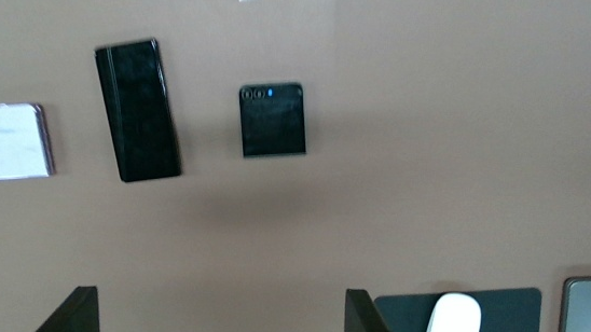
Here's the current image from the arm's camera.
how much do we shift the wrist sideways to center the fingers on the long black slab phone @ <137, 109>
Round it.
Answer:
Left by 12 centimetres
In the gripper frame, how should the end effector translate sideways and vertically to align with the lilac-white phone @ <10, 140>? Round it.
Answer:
Left by 27 centimetres / up by 3 centimetres
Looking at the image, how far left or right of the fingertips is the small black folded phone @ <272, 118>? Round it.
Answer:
Right by 4 centimetres
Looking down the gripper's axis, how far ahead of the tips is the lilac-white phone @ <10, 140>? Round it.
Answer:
32 centimetres
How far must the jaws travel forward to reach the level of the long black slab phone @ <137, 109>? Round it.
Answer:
32 centimetres
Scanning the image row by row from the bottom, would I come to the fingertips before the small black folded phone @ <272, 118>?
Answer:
Yes
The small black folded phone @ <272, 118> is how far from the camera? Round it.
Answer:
47 centimetres
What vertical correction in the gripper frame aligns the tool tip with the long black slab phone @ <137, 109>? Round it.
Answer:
Up by 7 centimetres
